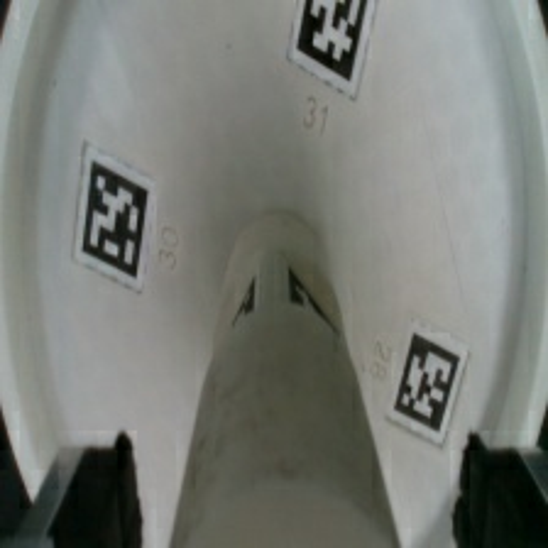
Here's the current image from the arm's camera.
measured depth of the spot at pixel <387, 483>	16.5 centimetres
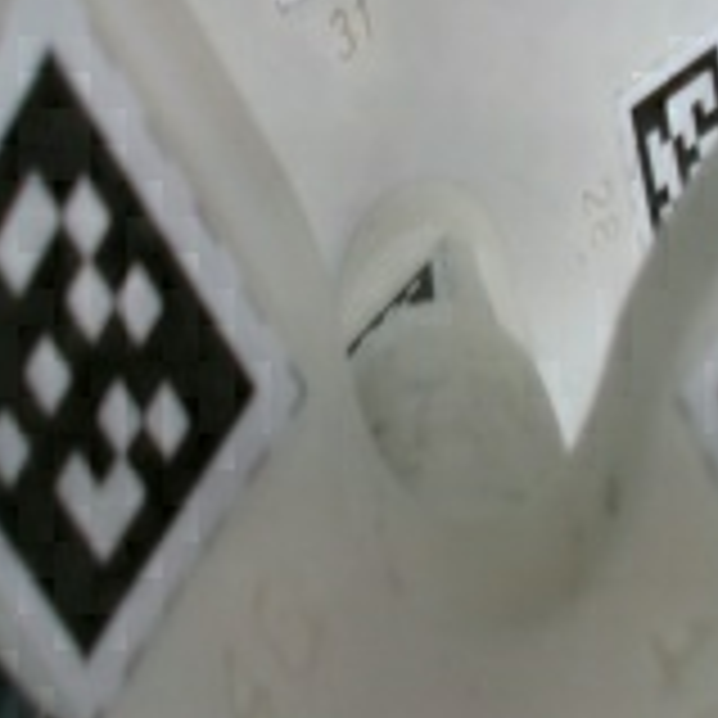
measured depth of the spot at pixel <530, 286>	15.3 centimetres
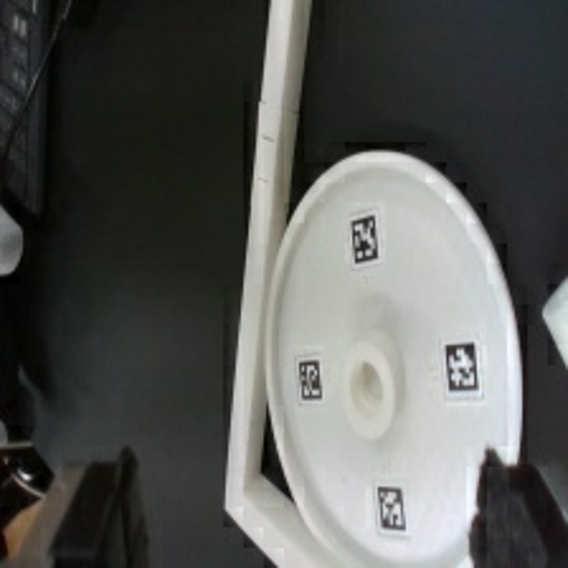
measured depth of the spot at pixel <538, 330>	26.9 centimetres
